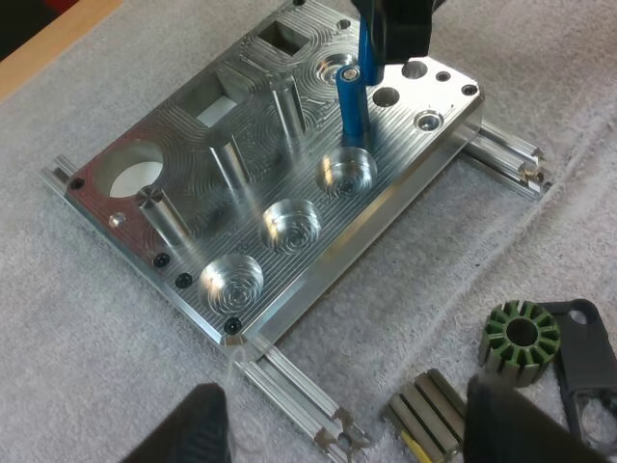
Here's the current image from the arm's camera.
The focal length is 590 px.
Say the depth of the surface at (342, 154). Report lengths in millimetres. 373
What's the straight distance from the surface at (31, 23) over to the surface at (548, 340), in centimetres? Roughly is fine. 82
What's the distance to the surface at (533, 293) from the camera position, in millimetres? 366
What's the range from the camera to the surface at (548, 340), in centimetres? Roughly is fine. 32
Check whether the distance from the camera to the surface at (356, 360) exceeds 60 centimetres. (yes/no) No
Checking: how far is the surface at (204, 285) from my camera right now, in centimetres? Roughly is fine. 34
